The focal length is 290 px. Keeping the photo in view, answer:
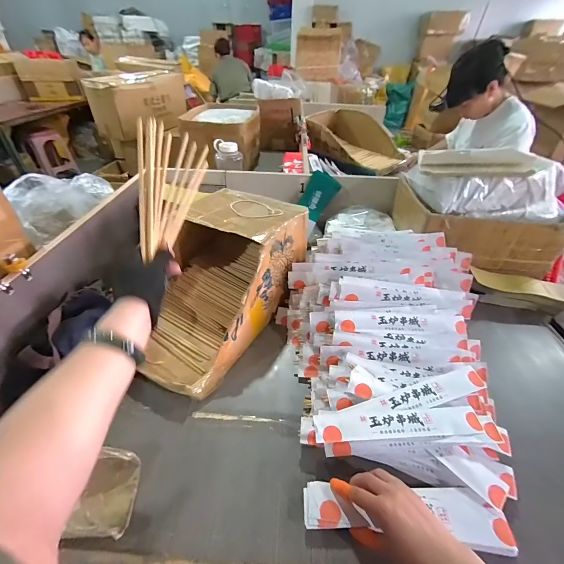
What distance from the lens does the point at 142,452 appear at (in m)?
0.488

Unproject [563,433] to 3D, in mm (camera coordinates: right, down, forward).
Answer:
(521, 282, 537)

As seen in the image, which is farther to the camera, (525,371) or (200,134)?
(200,134)

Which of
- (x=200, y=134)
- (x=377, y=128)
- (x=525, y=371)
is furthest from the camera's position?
(x=377, y=128)

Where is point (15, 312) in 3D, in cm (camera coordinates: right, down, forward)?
(-49.2, 5.5, 53.4)

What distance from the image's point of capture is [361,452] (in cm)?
46.7

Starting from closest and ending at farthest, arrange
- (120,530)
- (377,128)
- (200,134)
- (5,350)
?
(120,530)
(5,350)
(200,134)
(377,128)

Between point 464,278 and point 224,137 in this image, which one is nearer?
point 464,278

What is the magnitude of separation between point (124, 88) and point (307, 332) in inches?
75.72

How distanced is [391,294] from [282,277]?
0.855ft

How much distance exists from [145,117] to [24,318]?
1797mm

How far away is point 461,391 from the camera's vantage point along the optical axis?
0.508m

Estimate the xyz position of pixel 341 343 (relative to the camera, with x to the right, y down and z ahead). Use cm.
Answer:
(12.5, 12.9, 60.2)

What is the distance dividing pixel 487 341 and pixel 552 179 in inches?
16.99

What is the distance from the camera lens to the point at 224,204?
759 mm

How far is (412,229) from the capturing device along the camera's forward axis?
0.821m

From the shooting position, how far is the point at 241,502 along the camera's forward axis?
44.8 cm

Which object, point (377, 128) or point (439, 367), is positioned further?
point (377, 128)

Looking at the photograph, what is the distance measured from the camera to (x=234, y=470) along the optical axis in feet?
1.578

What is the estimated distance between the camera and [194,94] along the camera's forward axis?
224.0 centimetres

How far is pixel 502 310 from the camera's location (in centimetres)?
73.5

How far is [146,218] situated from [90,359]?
0.694ft

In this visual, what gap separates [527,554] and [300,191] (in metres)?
0.969
